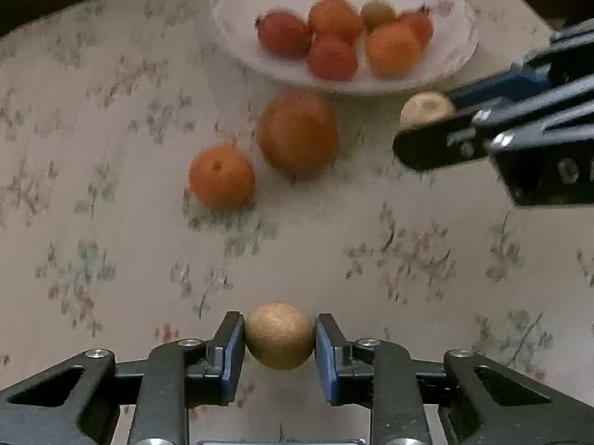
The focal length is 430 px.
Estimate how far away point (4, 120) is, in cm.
25.3
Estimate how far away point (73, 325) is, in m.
0.18
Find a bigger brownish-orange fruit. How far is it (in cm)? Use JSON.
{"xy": [297, 128], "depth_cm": 19.9}
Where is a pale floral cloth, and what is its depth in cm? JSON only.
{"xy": [38, 228], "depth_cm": 21.0}
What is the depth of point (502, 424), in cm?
6.0
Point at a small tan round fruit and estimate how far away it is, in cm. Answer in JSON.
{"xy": [278, 330], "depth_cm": 14.5}
